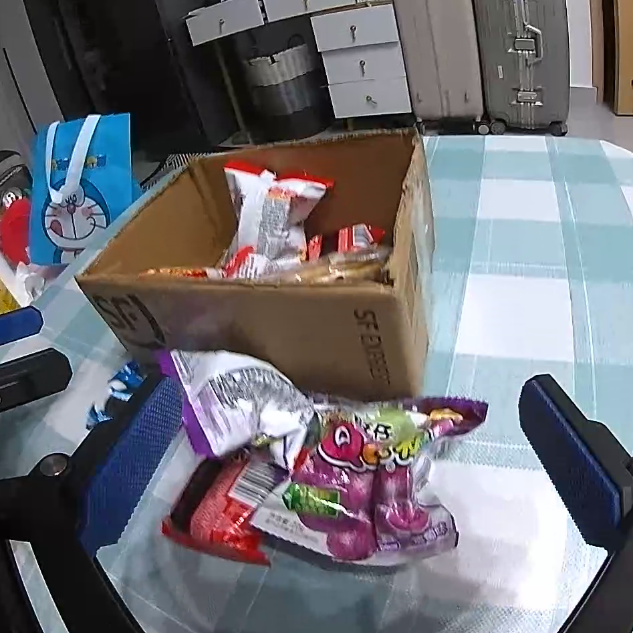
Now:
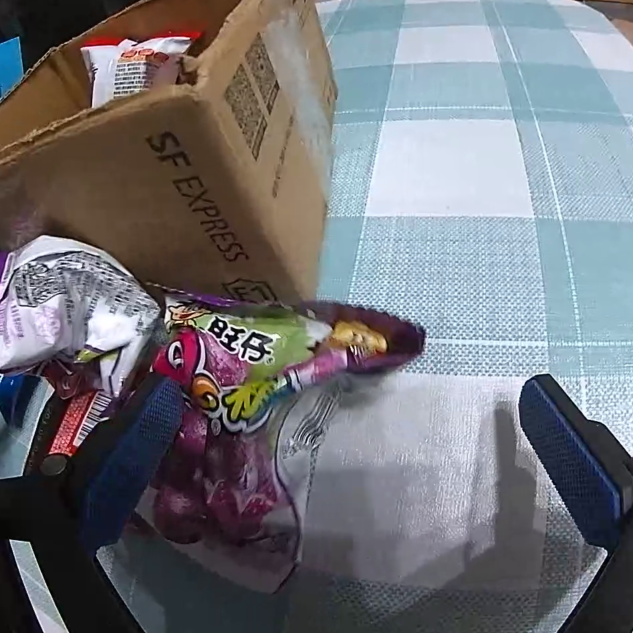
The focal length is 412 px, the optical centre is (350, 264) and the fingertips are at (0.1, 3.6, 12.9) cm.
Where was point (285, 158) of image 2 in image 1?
[417, 313]
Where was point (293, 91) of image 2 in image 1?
[420, 259]
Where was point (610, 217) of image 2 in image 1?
[629, 361]
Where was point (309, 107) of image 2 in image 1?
[425, 270]
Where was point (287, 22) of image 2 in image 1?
[418, 205]
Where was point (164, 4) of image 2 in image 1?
[302, 151]
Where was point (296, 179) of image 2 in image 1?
[419, 327]
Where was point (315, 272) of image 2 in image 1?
[420, 390]
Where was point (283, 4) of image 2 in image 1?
[416, 190]
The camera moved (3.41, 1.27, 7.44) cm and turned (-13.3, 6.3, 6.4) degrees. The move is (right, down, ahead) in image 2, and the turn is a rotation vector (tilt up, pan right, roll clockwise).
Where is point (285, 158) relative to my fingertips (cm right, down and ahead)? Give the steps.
Same point in image 1: (417, 313)
Lens distortion: small
Without the rotation = (417, 313) rotated by (13.3, -6.3, -6.4) degrees = (371, 212)
Disparity in x = 371 − 285 = 86 px
Pixels from centre = 371 − 350 = 21 px
Depth = (focal length × move right − pixels from centre × move ahead) ÷ disparity = (412 × 3.41 − 21 × 7.44) ÷ 86 = (1404.92 − 156.24) ÷ 86 = 1248.68 ÷ 86 = 14.5 cm
Right of the camera ≈ -2.4 cm
Down from the camera ≈ -3.9 cm
Offset = (right, down, depth) − fingertips = (-2.4, -3.9, 14.5) − (0.1, 3.6, 12.9) = (-2.5, -7.5, 1.6) cm
Would the fingertips close on that exact spot? no
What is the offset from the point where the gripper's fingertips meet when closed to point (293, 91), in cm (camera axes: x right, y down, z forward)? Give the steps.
Same point in image 1: (420, 259)
Lens distortion: too large to triangulate
Estimated depth ≈ 15.3 cm
Right of the camera ≈ -2.3 cm
Down from the camera ≈ -6.9 cm
Offset = (right, down, depth) − fingertips = (-2.3, -6.9, 15.3) − (0.1, 3.6, 12.9) = (-2.4, -10.5, 2.4) cm
Would the fingertips close on that exact spot? no
